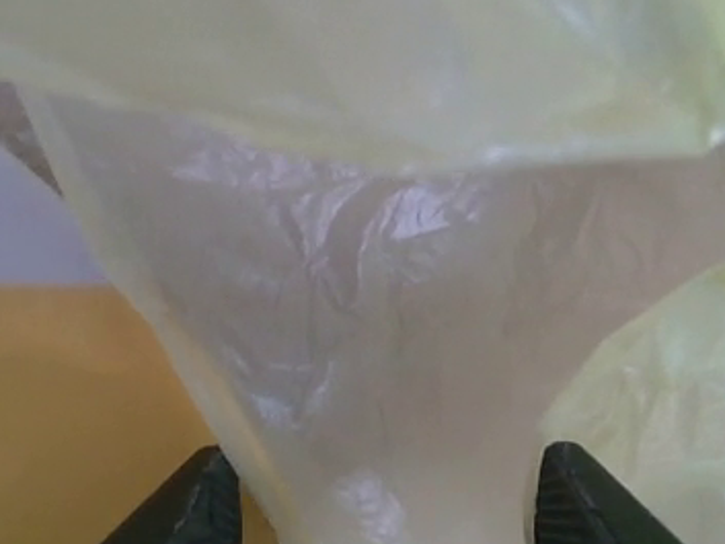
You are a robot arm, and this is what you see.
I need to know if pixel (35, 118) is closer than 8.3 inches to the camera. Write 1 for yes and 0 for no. 1
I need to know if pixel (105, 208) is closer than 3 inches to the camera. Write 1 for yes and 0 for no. 0
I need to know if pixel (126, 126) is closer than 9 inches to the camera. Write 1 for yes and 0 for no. 1
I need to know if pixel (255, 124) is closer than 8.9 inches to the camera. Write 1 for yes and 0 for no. 1
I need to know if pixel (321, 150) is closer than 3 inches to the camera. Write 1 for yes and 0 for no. 0
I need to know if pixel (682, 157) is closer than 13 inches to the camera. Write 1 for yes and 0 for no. 1
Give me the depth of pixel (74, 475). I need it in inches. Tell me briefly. 3.9 inches from the camera.
